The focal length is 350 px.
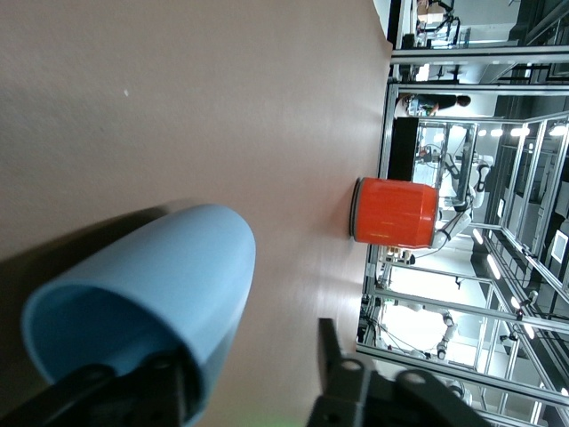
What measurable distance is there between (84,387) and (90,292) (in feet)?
0.188

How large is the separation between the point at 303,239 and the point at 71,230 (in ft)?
1.236

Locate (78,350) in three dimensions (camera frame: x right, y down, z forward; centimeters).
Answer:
(-8.6, 5.5, 14.1)

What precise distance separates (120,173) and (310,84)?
0.332 metres

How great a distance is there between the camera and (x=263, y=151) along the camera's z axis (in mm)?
341

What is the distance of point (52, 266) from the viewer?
0.149 metres

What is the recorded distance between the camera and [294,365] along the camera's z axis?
1.831ft

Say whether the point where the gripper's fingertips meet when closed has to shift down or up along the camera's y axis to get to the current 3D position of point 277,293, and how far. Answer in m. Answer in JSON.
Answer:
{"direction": "down", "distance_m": 0.033}

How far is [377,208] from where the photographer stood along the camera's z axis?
33.48 inches

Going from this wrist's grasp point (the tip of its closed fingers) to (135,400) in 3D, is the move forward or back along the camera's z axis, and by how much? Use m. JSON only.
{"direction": "back", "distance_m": 0.065}

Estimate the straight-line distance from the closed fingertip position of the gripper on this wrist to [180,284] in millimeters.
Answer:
58

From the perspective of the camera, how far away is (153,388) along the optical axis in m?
0.100

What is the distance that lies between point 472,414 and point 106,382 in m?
0.107

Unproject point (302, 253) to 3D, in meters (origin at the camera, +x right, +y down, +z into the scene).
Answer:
(0.023, 0.053, 0.515)

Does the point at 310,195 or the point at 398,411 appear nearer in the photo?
the point at 398,411

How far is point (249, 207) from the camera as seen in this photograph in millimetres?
326

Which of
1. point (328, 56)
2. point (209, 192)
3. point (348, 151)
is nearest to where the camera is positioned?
point (209, 192)

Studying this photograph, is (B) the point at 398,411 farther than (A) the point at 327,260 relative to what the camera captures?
No

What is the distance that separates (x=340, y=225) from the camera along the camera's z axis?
775 millimetres

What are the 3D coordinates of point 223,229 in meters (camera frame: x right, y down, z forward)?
(-0.033, 0.006, 0.180)

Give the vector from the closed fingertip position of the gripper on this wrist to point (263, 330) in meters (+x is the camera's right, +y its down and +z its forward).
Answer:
(-0.018, 0.071, 0.240)

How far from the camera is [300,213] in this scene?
1.590 feet

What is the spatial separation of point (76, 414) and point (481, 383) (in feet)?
5.239

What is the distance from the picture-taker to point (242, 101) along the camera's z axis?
287 millimetres

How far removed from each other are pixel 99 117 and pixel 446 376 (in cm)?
156.2

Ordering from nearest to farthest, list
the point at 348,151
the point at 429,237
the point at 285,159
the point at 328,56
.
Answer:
the point at 285,159 → the point at 328,56 → the point at 348,151 → the point at 429,237

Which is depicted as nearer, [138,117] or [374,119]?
[138,117]
